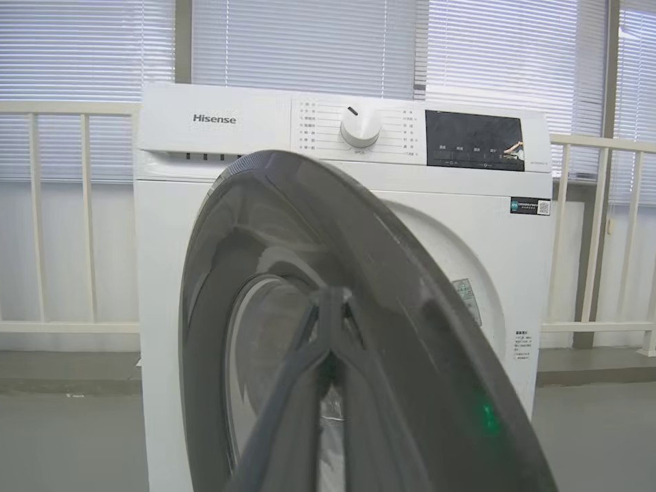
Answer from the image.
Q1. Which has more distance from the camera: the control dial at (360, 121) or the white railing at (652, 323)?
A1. white railing

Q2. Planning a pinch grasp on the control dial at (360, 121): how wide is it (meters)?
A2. 0.050

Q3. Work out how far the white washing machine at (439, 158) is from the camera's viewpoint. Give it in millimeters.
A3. 458

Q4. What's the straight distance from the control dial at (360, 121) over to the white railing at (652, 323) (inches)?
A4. 66.3

